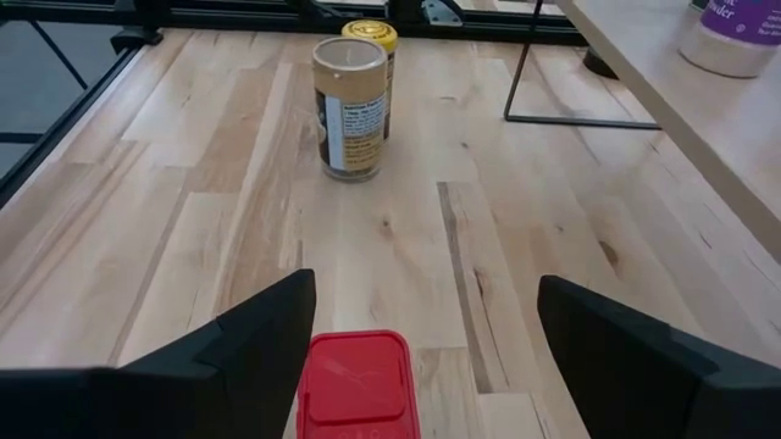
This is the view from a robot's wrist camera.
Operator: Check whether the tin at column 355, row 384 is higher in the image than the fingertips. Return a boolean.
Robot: false
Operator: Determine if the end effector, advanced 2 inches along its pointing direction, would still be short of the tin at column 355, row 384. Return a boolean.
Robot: false
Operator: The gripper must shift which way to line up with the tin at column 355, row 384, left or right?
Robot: left
